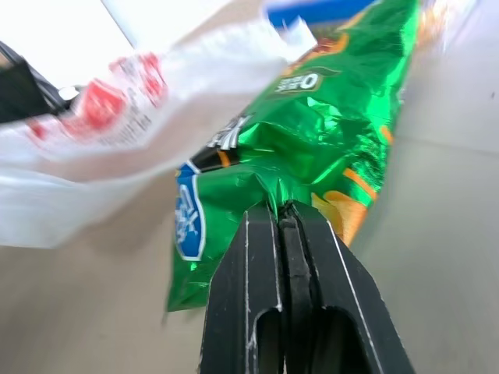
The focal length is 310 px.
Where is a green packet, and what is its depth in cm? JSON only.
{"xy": [310, 142], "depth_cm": 11.8}
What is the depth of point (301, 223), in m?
0.07
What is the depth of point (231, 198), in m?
0.11
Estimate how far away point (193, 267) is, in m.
0.12
